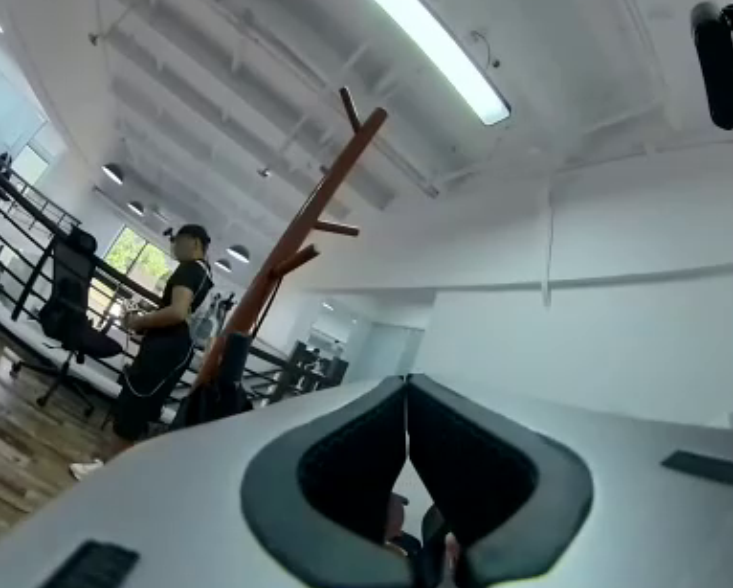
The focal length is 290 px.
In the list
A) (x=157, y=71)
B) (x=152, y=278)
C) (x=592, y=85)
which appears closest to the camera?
(x=592, y=85)

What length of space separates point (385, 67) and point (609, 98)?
1.814 m

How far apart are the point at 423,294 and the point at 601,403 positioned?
5.857ft

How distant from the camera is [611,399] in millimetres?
1269

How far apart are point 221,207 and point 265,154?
7.118ft

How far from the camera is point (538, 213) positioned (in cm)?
198.7

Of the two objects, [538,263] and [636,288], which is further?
[538,263]

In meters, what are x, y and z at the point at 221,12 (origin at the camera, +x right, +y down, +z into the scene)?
(-1.391, -2.411, 1.708)

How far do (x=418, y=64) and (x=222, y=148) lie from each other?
3600 mm

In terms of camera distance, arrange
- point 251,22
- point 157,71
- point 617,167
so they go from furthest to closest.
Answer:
point 157,71 > point 251,22 > point 617,167

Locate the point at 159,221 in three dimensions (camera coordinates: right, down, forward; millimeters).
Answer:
(-4631, -1447, 5636)

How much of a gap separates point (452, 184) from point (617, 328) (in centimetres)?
221.2

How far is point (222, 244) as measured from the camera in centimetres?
626.5

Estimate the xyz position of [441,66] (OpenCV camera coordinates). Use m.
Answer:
(0.410, -1.291, 1.291)

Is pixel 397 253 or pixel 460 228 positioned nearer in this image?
pixel 460 228

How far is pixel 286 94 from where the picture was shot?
2.818 metres

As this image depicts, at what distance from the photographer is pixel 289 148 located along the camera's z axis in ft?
11.722

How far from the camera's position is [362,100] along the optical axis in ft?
7.753

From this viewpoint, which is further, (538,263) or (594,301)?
(538,263)

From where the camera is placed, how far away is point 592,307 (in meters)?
1.503

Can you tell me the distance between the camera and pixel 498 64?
150.0cm

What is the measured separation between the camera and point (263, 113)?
117.55 inches

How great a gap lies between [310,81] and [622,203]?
2.805 meters
